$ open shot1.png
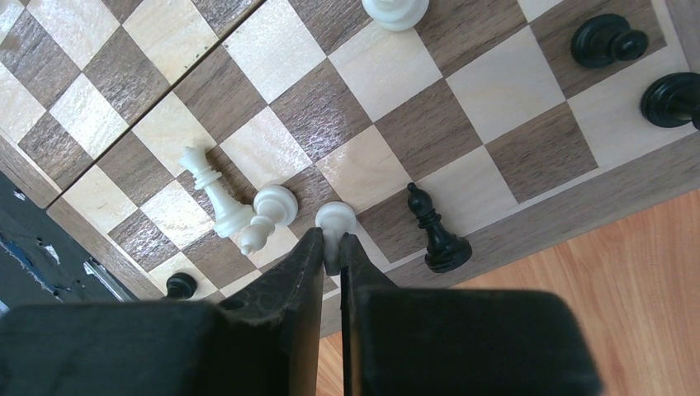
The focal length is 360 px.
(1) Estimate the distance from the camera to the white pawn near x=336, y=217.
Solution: Approximately 15.5 cm
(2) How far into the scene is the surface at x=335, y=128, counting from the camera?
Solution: Approximately 14.2 cm
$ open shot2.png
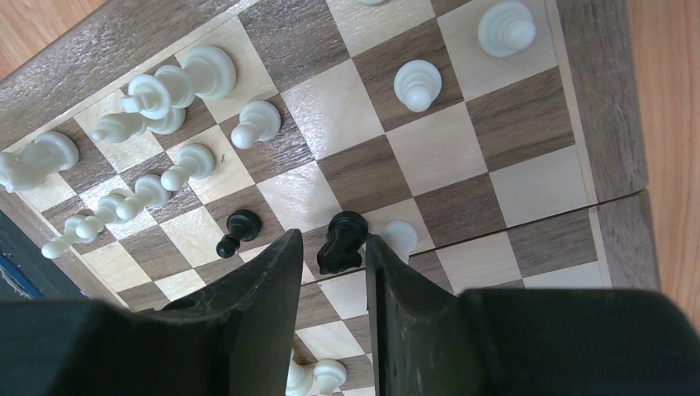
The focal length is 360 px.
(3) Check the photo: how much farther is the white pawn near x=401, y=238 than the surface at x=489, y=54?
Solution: Approximately 3.4 cm
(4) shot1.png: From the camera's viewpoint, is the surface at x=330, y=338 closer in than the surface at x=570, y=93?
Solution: No
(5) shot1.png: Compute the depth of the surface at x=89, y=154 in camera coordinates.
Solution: Approximately 16.8 cm
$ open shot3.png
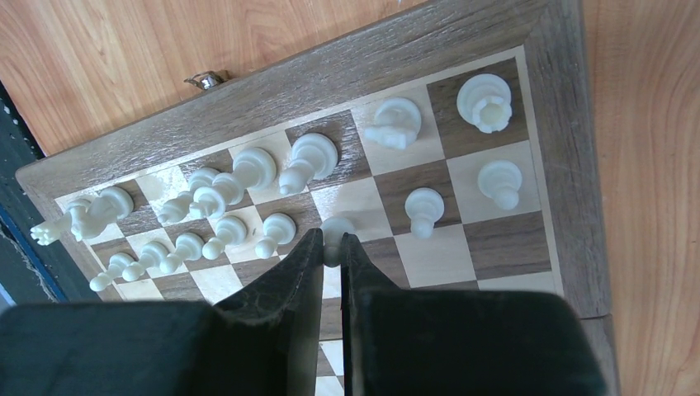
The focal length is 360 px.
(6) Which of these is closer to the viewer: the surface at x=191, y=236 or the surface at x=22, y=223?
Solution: The surface at x=191, y=236
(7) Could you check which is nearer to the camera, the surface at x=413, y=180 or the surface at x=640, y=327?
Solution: The surface at x=413, y=180
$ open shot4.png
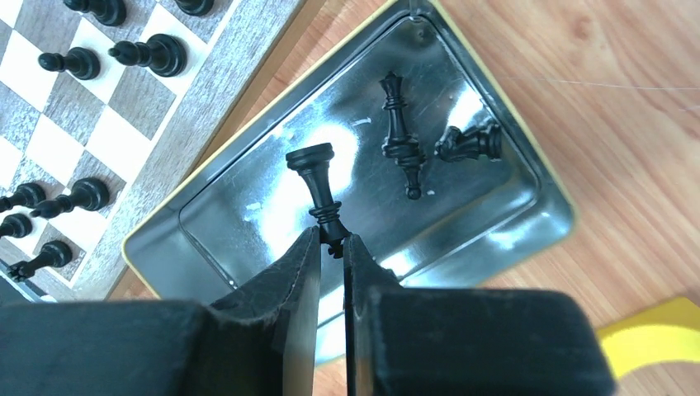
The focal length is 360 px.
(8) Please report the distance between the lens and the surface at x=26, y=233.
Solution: Approximately 22.0 cm
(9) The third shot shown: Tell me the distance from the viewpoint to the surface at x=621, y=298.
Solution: Approximately 17.5 cm
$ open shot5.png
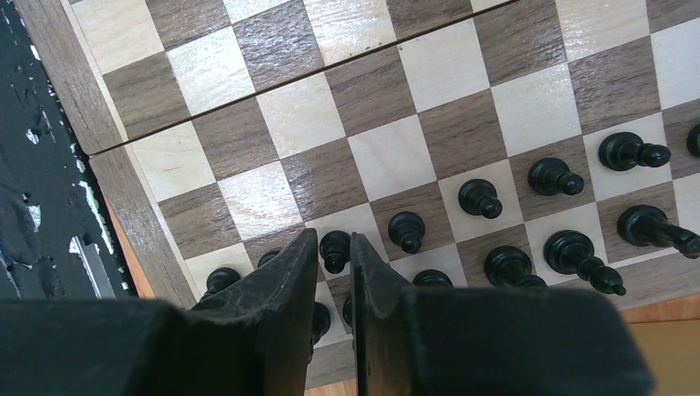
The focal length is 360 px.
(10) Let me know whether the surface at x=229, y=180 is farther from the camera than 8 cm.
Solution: Yes
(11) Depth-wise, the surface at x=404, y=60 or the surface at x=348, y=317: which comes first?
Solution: The surface at x=404, y=60
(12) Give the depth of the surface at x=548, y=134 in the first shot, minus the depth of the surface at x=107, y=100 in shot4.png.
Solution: -5.7 cm
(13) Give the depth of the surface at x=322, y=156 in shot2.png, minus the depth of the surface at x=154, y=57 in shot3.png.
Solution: -3.4 cm
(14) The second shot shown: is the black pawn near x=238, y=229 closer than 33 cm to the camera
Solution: Yes
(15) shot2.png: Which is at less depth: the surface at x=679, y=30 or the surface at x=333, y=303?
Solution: The surface at x=679, y=30
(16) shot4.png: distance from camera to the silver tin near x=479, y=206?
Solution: Approximately 18.8 cm
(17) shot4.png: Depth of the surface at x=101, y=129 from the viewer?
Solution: Approximately 19.1 cm
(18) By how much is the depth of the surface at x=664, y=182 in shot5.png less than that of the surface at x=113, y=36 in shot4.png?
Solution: 2.8 cm
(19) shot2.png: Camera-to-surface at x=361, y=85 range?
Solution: Approximately 12.8 cm
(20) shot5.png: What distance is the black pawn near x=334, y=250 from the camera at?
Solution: Approximately 15.5 cm
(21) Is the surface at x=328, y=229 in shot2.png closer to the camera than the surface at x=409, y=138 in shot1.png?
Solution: No
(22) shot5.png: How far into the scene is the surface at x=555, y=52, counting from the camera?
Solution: Approximately 13.8 cm
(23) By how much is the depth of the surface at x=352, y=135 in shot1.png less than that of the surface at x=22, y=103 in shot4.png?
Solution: 5.4 cm
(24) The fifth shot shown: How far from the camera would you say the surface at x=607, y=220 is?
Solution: Approximately 15.1 cm
